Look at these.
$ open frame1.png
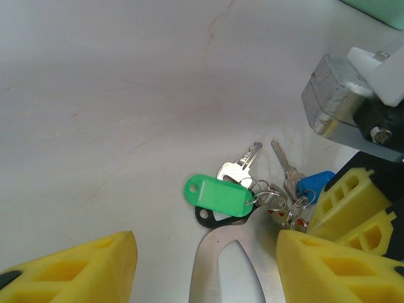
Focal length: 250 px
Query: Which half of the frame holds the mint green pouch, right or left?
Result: right
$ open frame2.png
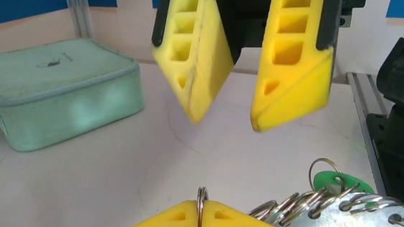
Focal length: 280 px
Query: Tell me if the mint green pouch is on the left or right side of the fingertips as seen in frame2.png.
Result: left
